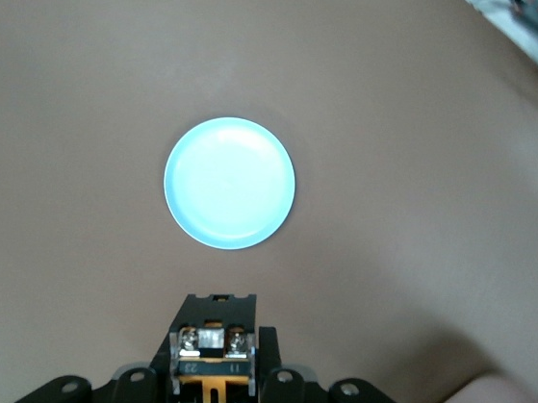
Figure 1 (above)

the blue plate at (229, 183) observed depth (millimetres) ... 542
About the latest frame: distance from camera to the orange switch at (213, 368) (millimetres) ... 118
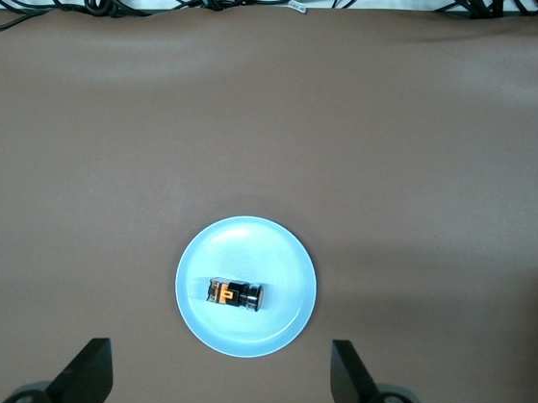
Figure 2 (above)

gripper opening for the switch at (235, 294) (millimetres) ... 30
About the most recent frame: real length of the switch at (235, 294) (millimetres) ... 69
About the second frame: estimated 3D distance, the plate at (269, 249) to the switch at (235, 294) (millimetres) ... 77
